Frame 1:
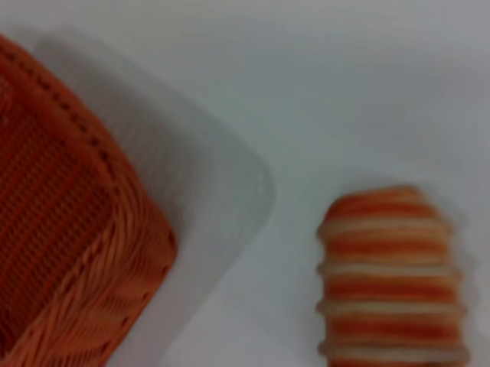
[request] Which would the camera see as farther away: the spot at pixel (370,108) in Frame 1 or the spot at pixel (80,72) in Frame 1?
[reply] spot at pixel (80,72) in Frame 1
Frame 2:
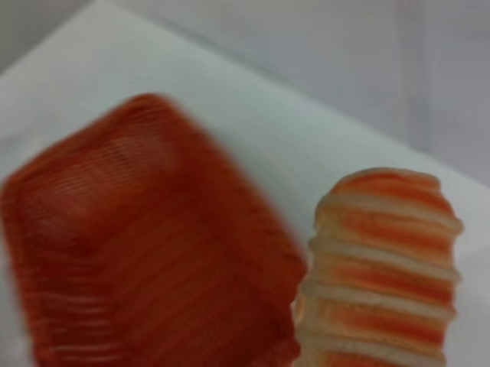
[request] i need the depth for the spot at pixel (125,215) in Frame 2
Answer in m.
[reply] 0.501
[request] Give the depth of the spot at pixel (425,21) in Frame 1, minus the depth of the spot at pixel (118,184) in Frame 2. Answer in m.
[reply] -0.183
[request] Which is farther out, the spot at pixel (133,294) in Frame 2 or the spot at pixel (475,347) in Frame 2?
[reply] spot at pixel (133,294) in Frame 2
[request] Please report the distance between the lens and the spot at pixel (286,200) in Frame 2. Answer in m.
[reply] 0.470
